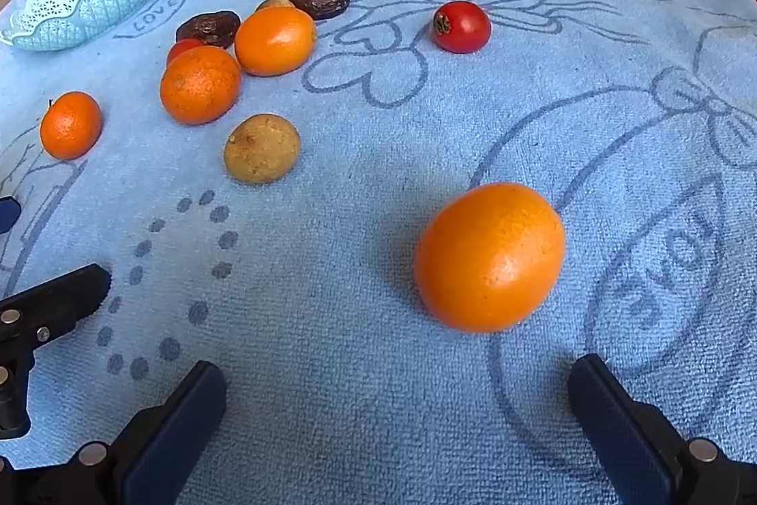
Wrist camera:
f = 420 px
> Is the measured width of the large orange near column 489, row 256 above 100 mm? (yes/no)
no
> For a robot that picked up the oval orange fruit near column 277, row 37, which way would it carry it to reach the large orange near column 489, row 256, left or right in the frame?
right
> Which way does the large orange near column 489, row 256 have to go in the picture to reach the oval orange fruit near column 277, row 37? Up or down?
up
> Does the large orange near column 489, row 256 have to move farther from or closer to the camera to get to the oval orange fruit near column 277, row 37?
farther
